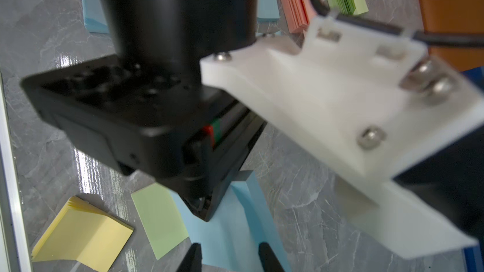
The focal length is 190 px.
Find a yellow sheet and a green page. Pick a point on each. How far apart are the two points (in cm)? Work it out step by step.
Yellow sheet: at (85, 236), depth ≈ 21.6 cm
Green page: at (154, 203), depth ≈ 23.7 cm
Offset across the image ≈ 7.5 cm
Depth offset = 23.7 − 21.6 = 2.1 cm
Distance = √(offset across the image² + depth offset²) = √(7.5² + 2.1²) = 7.8 cm
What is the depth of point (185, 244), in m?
0.258
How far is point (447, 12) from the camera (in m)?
0.402
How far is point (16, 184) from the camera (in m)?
0.213
